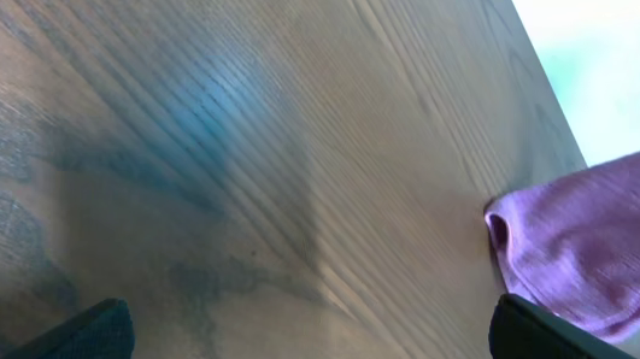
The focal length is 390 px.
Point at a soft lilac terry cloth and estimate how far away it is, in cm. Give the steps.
Pixel: (588, 230)
Opposite edges: (582, 172), (633, 329)
Apparent size = √((633 − 582)² + (329 − 172)²) = 165 px
Physical size ≈ 13.4 cm
Distance = focal length × physical size / apparent size = 390 × 13.4 / 165 = 31.7 cm
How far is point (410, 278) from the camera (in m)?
0.273
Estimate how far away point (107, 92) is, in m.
0.153
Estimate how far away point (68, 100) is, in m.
0.143
